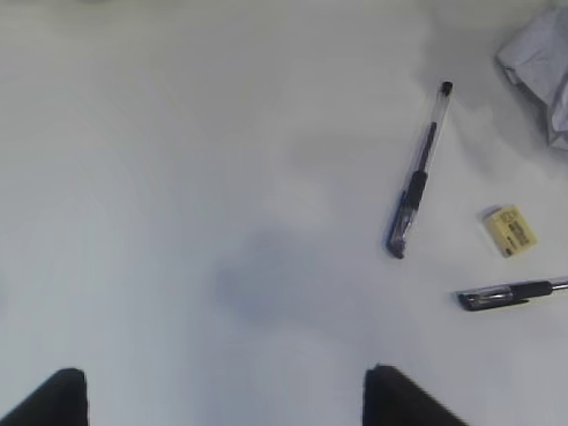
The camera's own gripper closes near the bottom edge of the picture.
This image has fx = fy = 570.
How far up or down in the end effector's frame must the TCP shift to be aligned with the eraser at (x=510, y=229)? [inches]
For the arm to point straight at the eraser at (x=510, y=229), its up/down shift in the tool frame is 2.1 in down.
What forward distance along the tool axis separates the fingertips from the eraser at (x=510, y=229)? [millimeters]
Projected onto the approach axis, the distance from the fingertips to the eraser at (x=510, y=229) comes to 283 mm.
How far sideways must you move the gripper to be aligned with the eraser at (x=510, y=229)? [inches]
Relative to the jaws, the side-to-side position of the eraser at (x=510, y=229) is 8.0 in to the right.
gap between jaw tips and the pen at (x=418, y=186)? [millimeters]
The pen at (x=418, y=186) sits 327 mm from the gripper's fingertips.
